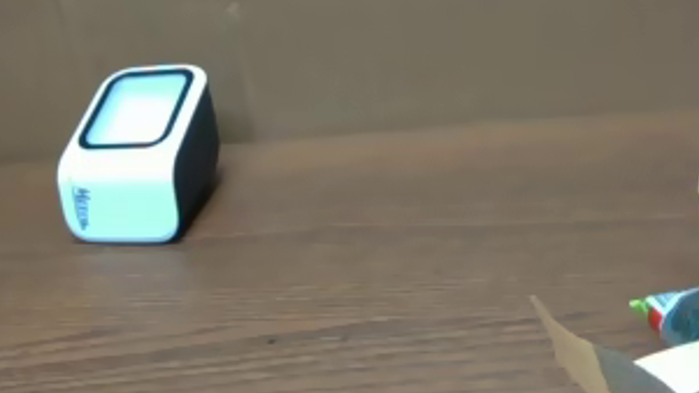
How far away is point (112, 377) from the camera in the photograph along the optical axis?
39.7cm

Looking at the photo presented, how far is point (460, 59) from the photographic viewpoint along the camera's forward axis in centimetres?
61.1

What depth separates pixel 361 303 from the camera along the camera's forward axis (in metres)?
0.430

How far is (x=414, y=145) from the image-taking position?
0.605m

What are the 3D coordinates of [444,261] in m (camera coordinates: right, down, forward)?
(0.056, 0.038, 0.455)

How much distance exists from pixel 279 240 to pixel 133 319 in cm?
10.9

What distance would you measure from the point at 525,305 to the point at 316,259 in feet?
0.437

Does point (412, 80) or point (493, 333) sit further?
point (412, 80)

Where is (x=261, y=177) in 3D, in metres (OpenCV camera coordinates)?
(-0.070, -0.015, 0.588)

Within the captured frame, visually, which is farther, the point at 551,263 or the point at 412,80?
the point at 412,80

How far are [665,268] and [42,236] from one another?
0.421 metres

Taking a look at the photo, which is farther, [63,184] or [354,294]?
[63,184]

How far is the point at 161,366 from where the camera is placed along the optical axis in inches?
15.76

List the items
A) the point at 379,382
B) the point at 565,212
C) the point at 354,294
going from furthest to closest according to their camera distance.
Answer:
the point at 565,212 → the point at 354,294 → the point at 379,382

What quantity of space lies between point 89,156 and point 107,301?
0.363ft

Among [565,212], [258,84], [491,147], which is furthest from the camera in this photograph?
[258,84]

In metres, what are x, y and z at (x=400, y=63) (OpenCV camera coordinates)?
(0.041, -0.109, 0.618)

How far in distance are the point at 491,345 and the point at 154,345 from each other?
183 mm

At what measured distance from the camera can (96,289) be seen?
1.564 ft

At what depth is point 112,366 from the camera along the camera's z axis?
1.330 ft

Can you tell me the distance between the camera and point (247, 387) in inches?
14.95

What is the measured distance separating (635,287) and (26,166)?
0.523 meters

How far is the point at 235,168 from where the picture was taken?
2.011ft
